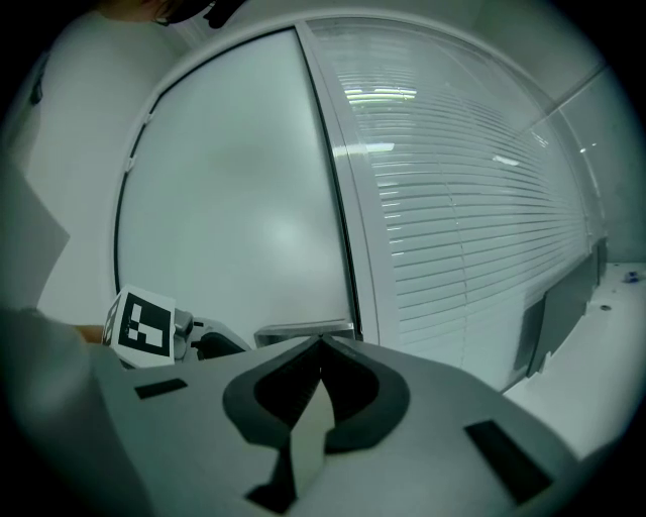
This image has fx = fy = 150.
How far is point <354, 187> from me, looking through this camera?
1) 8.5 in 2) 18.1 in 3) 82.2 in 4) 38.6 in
1
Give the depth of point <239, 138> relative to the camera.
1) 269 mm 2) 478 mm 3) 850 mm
1
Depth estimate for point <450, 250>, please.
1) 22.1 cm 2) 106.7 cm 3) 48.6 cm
1
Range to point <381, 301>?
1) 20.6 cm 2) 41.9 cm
1
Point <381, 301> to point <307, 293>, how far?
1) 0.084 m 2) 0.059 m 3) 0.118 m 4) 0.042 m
3
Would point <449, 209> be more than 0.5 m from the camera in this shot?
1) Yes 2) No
2
